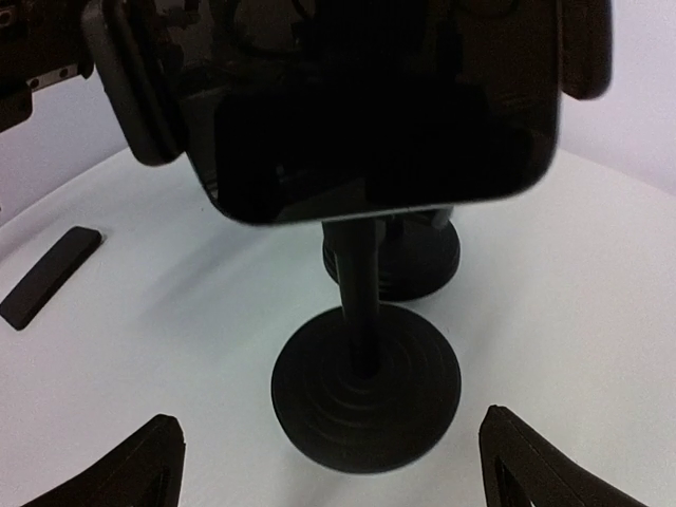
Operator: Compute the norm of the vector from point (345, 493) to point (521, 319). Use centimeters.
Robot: 16.4
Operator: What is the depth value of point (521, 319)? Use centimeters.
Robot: 23.0
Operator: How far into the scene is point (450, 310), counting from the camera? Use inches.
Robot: 9.7
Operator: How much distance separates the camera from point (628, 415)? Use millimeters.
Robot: 160
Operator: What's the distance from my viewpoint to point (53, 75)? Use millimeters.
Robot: 144
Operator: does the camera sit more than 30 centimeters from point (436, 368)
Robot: No
